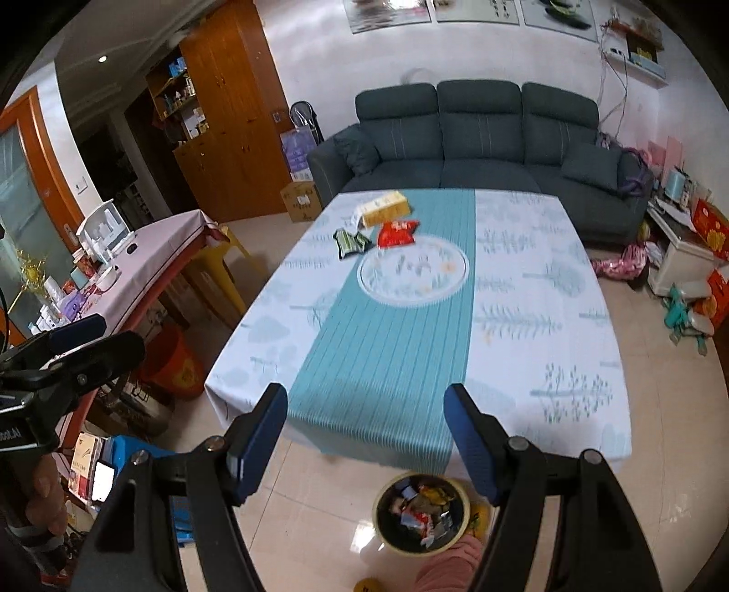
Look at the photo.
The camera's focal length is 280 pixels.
Depth reading at pixel (424,388) (inches)? No need to be exact. Leave out the unit. Answer: 13
Seen from the camera, which is farther off, pixel (525,180) or pixel (191,176)? Answer: pixel (191,176)
Could you estimate how far pixel (144,444) is from the camera (inches)? No need to be exact. Leave out the unit. Answer: 25
